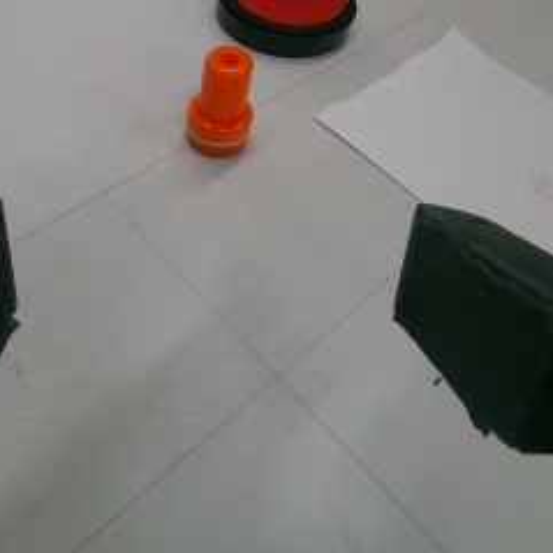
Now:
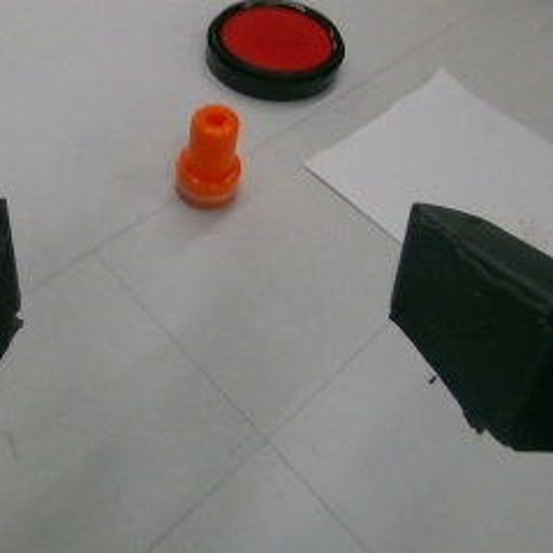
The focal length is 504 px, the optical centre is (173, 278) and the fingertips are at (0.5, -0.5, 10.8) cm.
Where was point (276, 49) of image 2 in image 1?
[288, 4]
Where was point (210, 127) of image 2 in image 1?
[223, 67]
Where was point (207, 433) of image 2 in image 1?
[217, 369]
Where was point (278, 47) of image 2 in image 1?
[290, 3]
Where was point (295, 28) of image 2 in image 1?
out of view
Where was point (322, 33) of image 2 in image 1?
out of view
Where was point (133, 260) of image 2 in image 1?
[142, 203]
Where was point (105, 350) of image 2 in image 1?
[114, 287]
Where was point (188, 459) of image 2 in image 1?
[199, 392]
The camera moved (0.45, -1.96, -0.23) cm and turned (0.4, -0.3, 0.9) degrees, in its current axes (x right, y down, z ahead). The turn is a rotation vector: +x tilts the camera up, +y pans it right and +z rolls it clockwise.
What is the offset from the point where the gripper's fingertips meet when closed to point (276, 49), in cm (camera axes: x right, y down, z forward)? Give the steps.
Match in image 1: (288, 4)
Lens distortion: small
With the camera's turn undone = (288, 4) rotated by (-0.4, 0.3, -0.9) degrees = (286, 6)
Shift in y = 6 − 49 = -43 px
Pixels from centre = 6 − 278 = -272 px
Depth = (focal length × move down − pixels from centre × move ahead) / shift = (504 × (-1.96) − (-272) × (-0.23)) / (-43) = (-987.84 − 62.56) / (-43) = -1050.4 / (-43) = 24.4 cm
Right of the camera = (x − centre x) × depth / focal length = (276 − 173) × 24.4 / 504 = 5.0 cm
Down from the camera = (y − centre y) × depth / focal length = (49 − 278) × 24.4 / 504 = -11.1 cm
From the fingertips = (right, down, depth) − fingertips = (5.0, -11.1, 24.4) − (0.5, -0.5, 10.8) = (4.5, -10.6, 13.6) cm
Is that point where the fingertips would close? no
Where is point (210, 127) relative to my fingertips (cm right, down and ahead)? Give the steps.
Match in image 1: (223, 67)
Lens distortion: small
With the camera's turn undone = (223, 67) rotated by (-0.4, 0.3, -0.9) degrees = (222, 70)
Shift in y = 70 − 127 = -57 px
Pixels from centre = 70 − 278 = -208 px
Depth = (focal length × move down − pixels from centre × move ahead) / shift = (504 × (-1.96) − (-208) × (-0.23)) / (-57) = (-987.84 − 47.84) / (-57) = -1035.68 / (-57) = 18.2 cm
Right of the camera = (x − centre x) × depth / focal length = (210 − 173) × 18.2 / 504 = 1.3 cm
Down from the camera = (y − centre y) × depth / focal length = (127 − 278) × 18.2 / 504 = -5.5 cm
From the fingertips = (right, down, depth) − fingertips = (1.3, -5.5, 18.2) − (0.5, -0.5, 10.8) = (0.8, -5.0, 7.4) cm
Is that point where the fingertips would close? no
